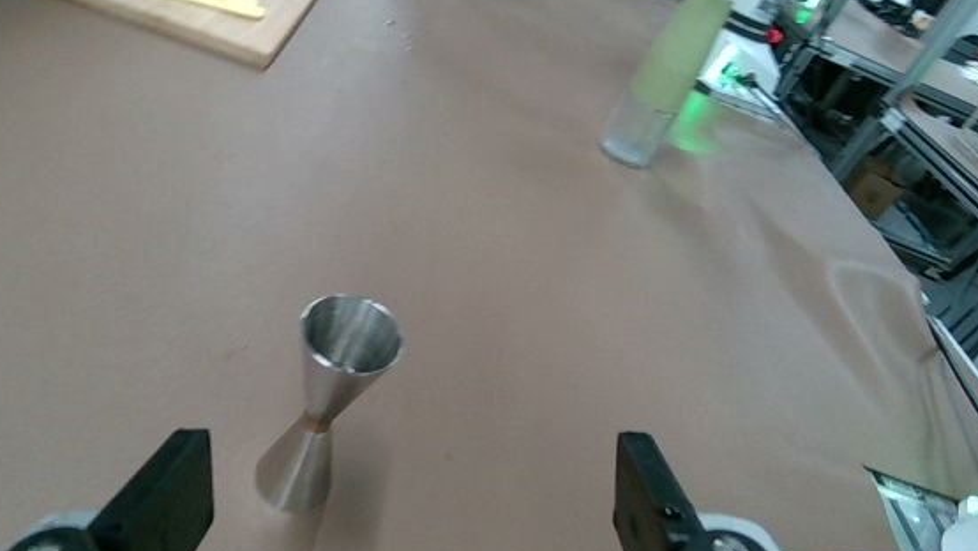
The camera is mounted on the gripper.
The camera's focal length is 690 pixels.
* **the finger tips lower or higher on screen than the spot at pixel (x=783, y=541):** higher
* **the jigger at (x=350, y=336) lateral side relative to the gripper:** left
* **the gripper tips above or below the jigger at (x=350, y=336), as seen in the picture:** below
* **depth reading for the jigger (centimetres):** 33.0
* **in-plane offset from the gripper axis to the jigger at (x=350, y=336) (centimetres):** left 4.3, down 2.5
